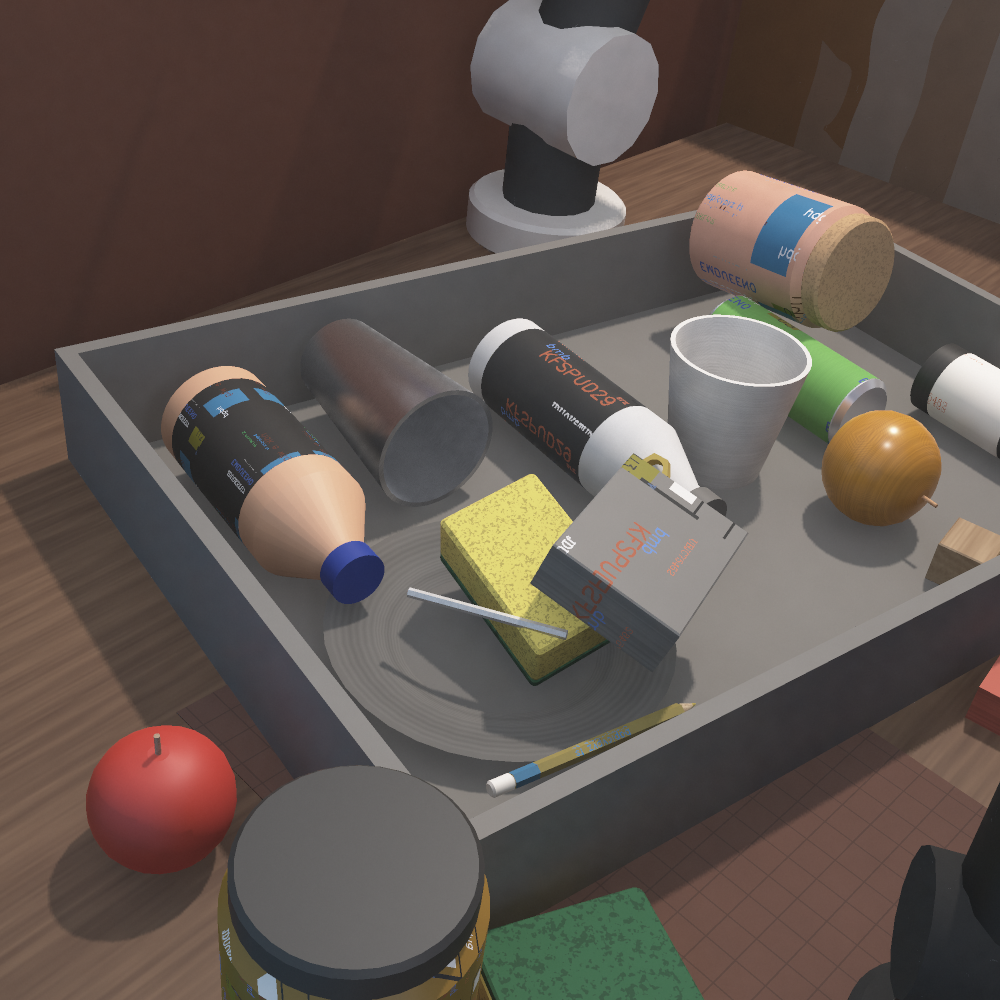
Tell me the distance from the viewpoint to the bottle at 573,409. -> approx. 736 mm
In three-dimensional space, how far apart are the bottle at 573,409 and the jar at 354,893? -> approx. 408 mm
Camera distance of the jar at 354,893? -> approx. 377 mm
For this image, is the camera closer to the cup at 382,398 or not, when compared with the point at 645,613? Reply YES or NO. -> NO
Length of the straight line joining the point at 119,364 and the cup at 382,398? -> approx. 155 mm
